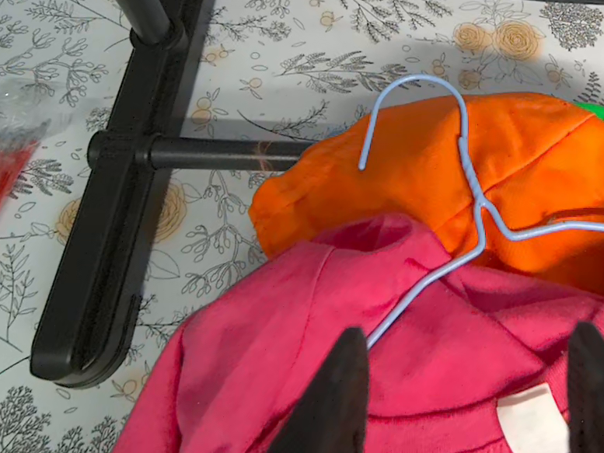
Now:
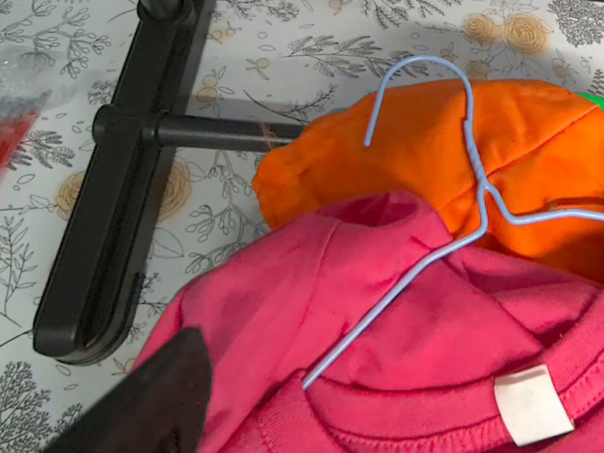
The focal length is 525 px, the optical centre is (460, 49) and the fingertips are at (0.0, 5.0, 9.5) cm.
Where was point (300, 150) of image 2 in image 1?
[296, 177]
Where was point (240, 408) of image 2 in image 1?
[240, 442]
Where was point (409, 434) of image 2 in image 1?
out of view
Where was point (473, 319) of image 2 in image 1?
[472, 340]
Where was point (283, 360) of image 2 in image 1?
[281, 391]
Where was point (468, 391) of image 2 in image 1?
[471, 413]
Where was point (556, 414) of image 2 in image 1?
[561, 434]
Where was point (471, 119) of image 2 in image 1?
[465, 136]
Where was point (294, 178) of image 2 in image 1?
[289, 206]
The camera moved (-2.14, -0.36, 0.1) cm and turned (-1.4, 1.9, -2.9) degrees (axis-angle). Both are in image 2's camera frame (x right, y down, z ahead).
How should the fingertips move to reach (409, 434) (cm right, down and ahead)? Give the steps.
In image 1: out of view, so can't triangulate
Depth ~ 21.9 cm
Right of the camera ~ -2.2 cm
Down from the camera ~ 15.1 cm
From the fingertips = (right, down, depth) - fingertips = (-2.2, 15.1, 21.9) - (0.0, 5.0, 9.5) = (-2.2, 10.1, 12.4) cm
Is that point where the fingertips would close? no
